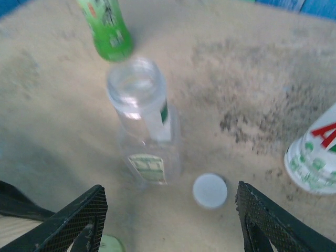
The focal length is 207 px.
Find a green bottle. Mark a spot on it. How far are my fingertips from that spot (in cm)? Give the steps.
Where the fingertips would meet: pixel (171, 194), depth ≈ 9.6 cm
Green bottle: pixel (105, 25), depth ≈ 31.9 cm
Ahead = object depth − fingertip depth = 31.9 − 9.6 = 22.3 cm
Right of the fingertips ≈ -10.0 cm
Down from the fingertips ≈ -18.7 cm
Total distance = √(ahead² + right² + down²) = √(22.3² + (-10.0)² + (-18.7)²) = 30.8 cm
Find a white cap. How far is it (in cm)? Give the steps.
Location: (210, 191)
Edge pixels: (193, 182), (225, 198)
Apparent span = √((225 − 193)² + (198 − 182)²) = 36 px
Actual span ≈ 4.0 cm
Distance = focal length × actual span / apparent span = 207 × 4.0 / 36 = 23.0 cm
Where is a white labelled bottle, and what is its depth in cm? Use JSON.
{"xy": [314, 157], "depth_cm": 19.4}
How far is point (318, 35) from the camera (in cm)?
37.5
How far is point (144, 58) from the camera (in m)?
0.38
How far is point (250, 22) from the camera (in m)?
0.41
